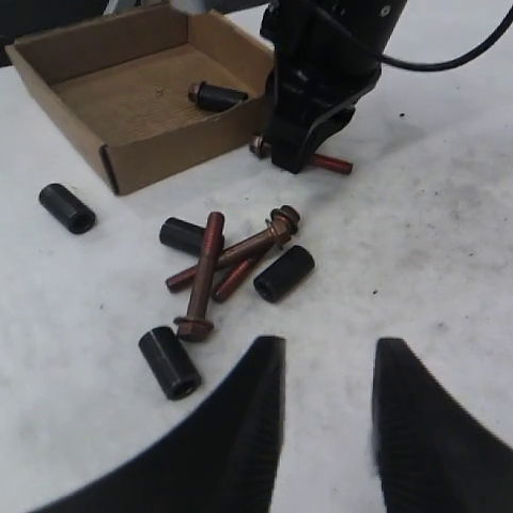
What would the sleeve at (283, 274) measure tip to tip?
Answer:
~0.036 m
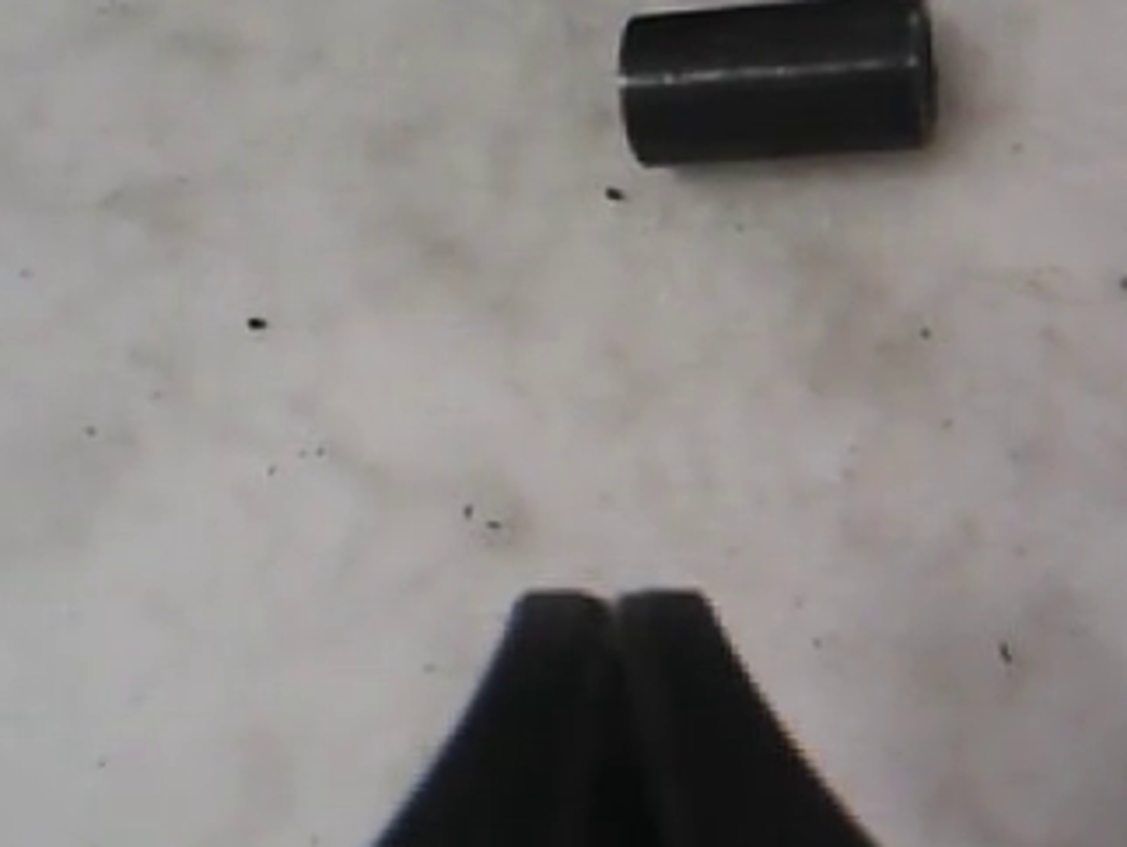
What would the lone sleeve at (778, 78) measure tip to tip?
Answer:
~0.035 m
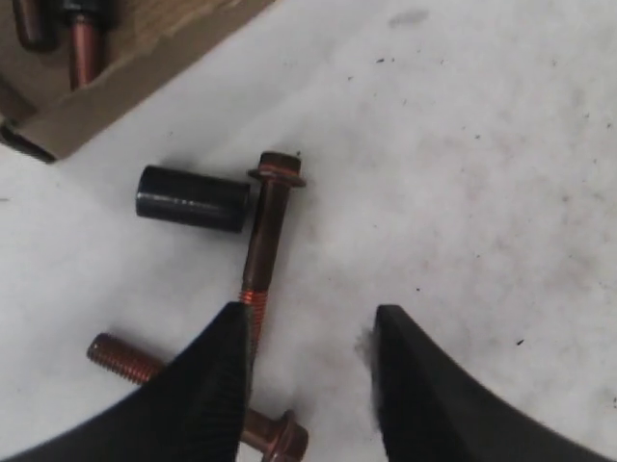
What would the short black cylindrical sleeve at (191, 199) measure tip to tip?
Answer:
~0.035 m
